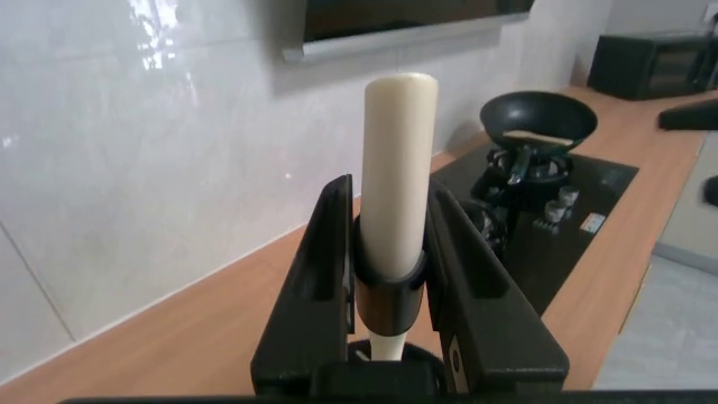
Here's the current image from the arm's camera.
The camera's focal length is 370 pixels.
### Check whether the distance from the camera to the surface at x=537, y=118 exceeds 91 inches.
No

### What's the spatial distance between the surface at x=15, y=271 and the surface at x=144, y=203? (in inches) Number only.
7.0

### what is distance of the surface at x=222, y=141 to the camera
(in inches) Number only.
25.0

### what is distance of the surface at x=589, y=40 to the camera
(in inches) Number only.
71.8

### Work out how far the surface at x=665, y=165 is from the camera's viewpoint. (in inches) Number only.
40.7

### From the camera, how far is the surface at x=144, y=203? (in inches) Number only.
22.7

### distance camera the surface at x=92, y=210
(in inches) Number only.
20.7

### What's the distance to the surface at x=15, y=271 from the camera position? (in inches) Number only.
19.0

